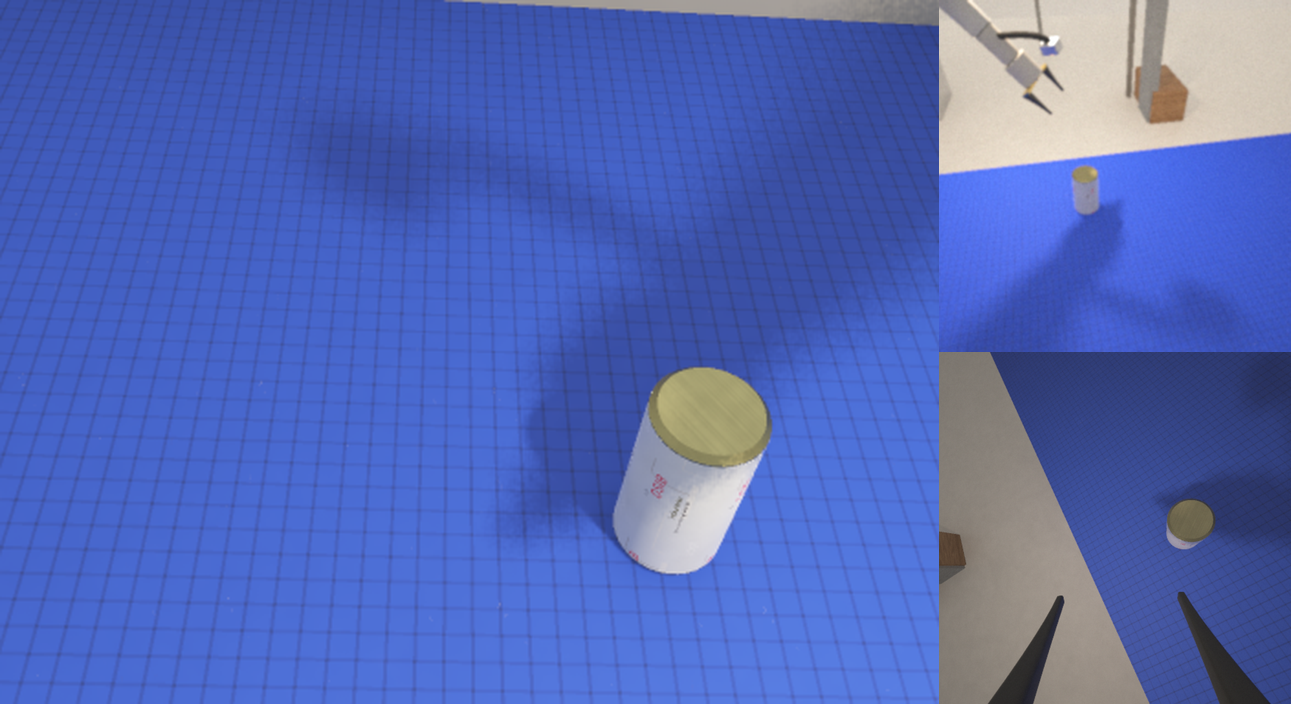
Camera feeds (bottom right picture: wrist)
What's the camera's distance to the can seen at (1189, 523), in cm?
Depth: 25.8 cm.
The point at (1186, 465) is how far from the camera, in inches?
It's roughly 15.8 in from the lens.
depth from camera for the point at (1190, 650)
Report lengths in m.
0.328 m or so.
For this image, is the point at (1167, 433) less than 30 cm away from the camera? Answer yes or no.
No
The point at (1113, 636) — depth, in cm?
I'd estimate 96.0 cm.
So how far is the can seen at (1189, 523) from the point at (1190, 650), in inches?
I get 9.6 in.
